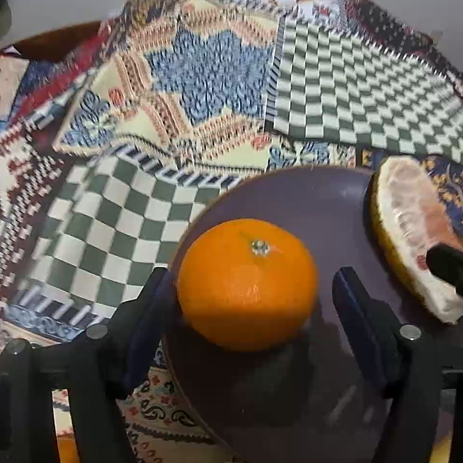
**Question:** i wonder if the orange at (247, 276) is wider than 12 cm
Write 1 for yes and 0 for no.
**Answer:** 0

